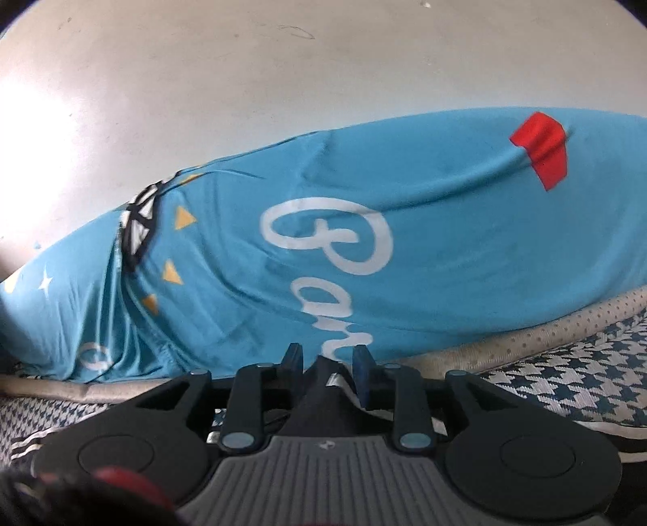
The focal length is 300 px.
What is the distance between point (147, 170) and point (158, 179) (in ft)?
0.066

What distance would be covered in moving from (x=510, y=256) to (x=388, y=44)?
21.8cm

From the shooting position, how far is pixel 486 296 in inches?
7.47

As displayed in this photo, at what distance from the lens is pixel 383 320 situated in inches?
8.02

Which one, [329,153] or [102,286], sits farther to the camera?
[102,286]

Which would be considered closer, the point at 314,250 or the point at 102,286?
the point at 314,250

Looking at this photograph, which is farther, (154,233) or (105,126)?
(105,126)

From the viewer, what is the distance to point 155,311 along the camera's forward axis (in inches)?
8.92

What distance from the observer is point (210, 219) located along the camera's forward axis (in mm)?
209

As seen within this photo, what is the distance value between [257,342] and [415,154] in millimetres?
175

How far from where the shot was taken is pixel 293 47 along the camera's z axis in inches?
8.72

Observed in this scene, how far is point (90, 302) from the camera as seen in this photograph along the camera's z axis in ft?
0.793

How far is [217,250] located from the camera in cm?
21.0

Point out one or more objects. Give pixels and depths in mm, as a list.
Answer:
- blue quilt (445, 226): 183 mm

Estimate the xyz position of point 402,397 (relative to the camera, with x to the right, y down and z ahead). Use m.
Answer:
(0.021, 0.032, 0.076)

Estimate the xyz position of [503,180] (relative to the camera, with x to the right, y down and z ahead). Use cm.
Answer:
(12.0, -6.8, 17.0)

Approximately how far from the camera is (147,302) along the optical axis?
0.739 ft

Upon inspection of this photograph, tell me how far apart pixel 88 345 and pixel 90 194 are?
196 millimetres
